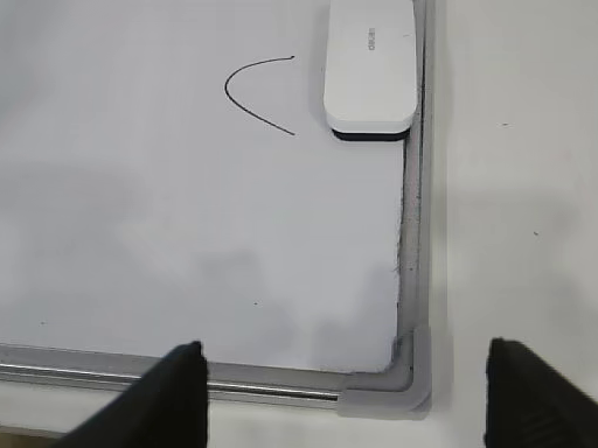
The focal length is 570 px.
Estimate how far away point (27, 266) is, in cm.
34.5
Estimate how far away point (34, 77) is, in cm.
42.7
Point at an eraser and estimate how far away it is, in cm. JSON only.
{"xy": [373, 64], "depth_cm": 43.2}
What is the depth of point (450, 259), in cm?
36.5
